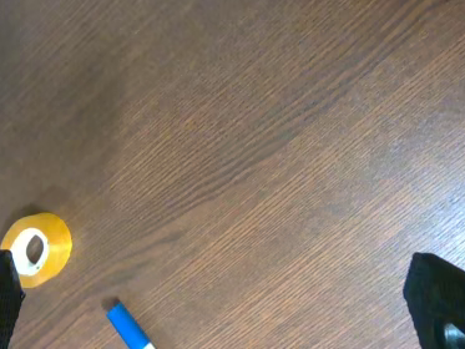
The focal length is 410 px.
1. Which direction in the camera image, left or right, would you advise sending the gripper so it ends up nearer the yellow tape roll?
left
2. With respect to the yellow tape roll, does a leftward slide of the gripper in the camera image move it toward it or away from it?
toward it
